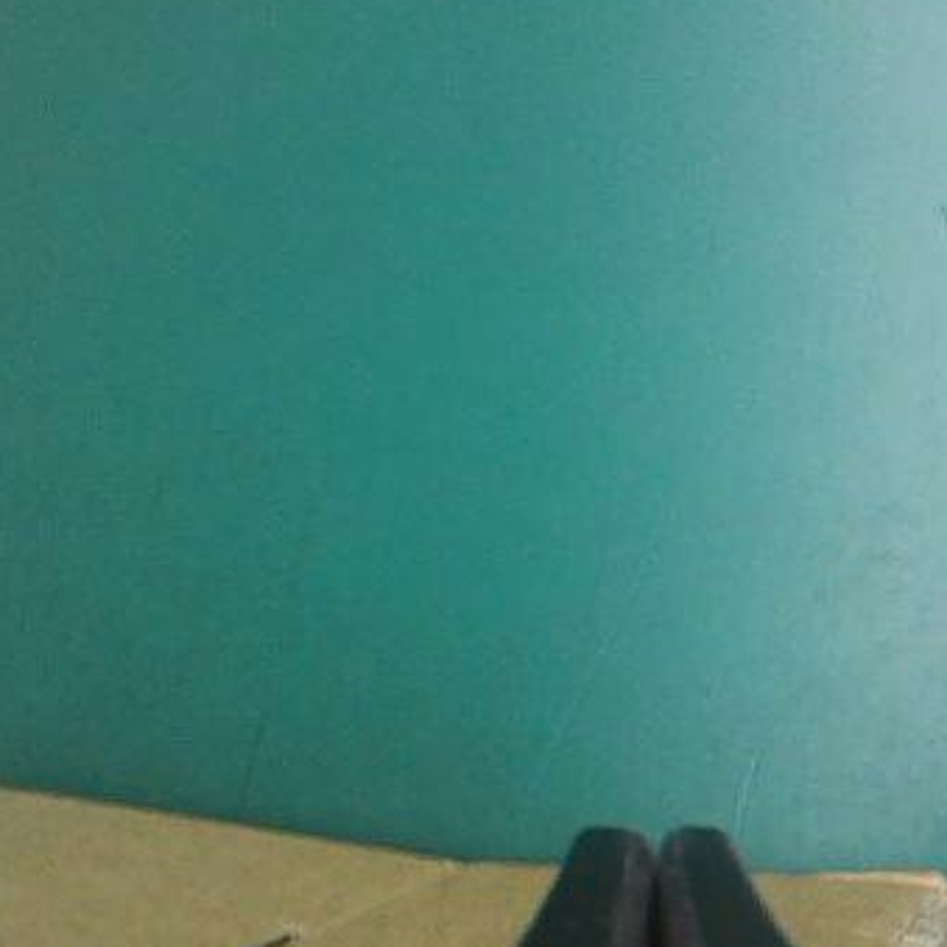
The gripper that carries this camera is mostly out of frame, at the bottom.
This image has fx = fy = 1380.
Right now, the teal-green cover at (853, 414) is 19.0 centimeters from the gripper tips.
